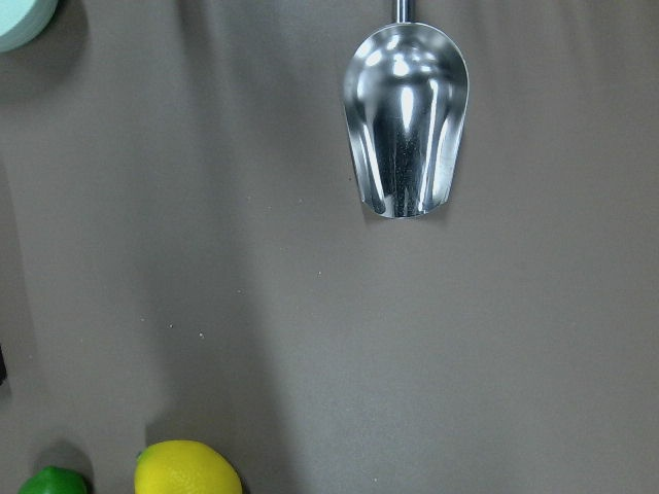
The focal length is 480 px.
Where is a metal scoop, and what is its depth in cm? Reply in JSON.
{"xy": [406, 82], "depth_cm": 37.0}
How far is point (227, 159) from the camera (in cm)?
40.5
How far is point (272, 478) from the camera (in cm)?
40.5
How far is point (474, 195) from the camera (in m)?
0.403
